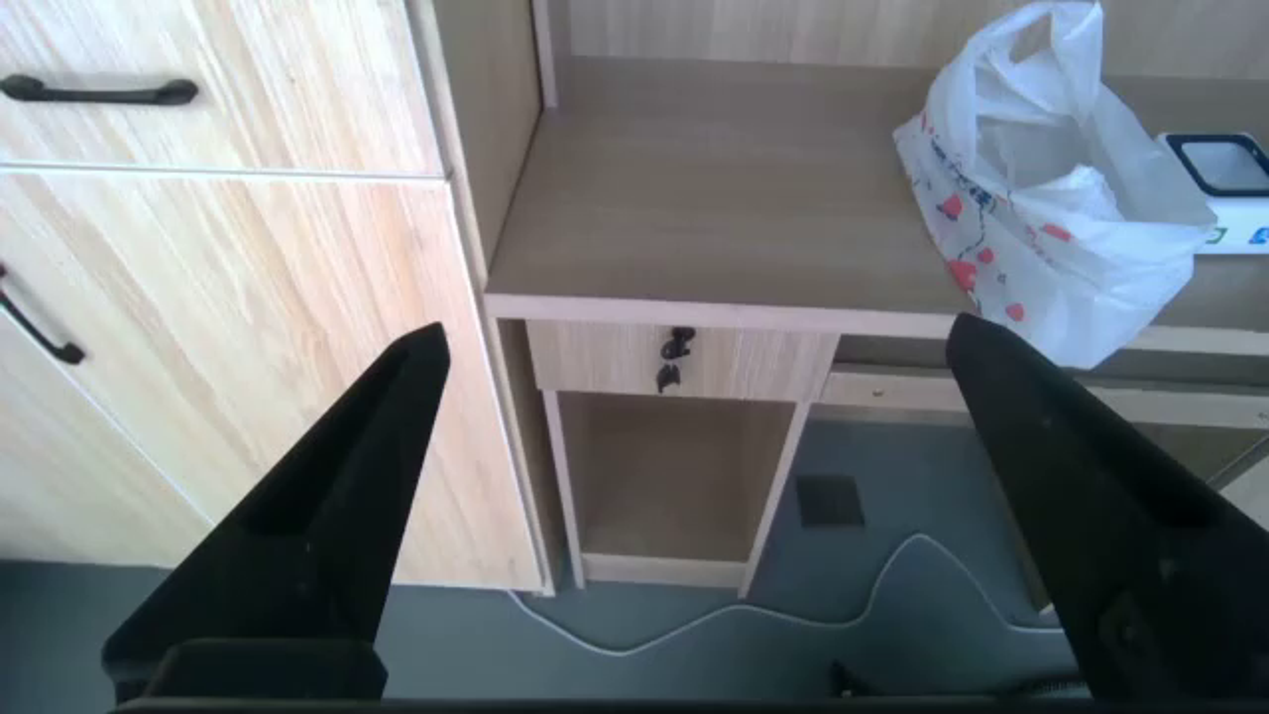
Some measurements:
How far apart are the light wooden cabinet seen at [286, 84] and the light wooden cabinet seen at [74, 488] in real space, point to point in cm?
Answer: 70.2
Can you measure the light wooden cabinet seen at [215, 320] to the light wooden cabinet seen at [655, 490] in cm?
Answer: 67.1
